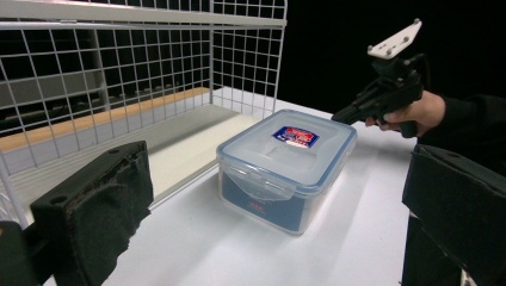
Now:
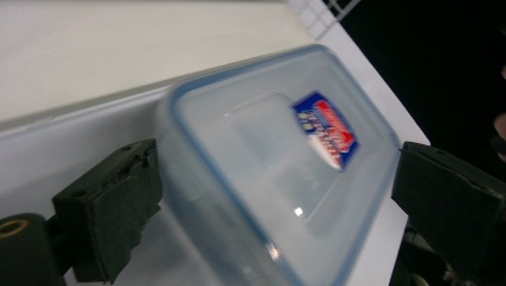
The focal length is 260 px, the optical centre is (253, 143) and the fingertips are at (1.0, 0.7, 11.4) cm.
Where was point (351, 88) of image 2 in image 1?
[303, 117]
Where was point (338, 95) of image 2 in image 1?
[298, 123]
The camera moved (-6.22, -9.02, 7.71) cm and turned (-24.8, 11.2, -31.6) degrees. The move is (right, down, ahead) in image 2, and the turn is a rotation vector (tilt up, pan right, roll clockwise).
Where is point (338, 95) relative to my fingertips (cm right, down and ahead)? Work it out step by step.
Match in image 1: (298, 123)
Lens distortion: small
Corrected for the turn = (298, 123) rotated by (24.8, -11.2, 31.6) degrees = (288, 22)
Parallax in y = 22 - 95 = -73 px
Pixels from centre = 22 - 143 = -121 px
Depth = (focal length * move down - pixels from centre * move ahead) / parallax = (260 * (-9.02) - (-121) * 7.71) / (-73) = (-2345.2 - (-932.91)) / (-73) = -1412.29 / (-73) = 19.3 cm
Right of the camera = (x - centre x) * depth / focal length = (338 - 253) * 19.3 / 260 = 6.3 cm
Down from the camera = (y - centre y) * depth / focal length = (95 - 143) * 19.3 / 260 = -3.6 cm
From the fingertips = (right, down, depth) - fingertips = (6.3, -3.6, 19.3) - (1.0, 0.7, 11.4) = (5.3, -4.3, 7.9) cm
If I closed now, would that point be between the fingertips? no
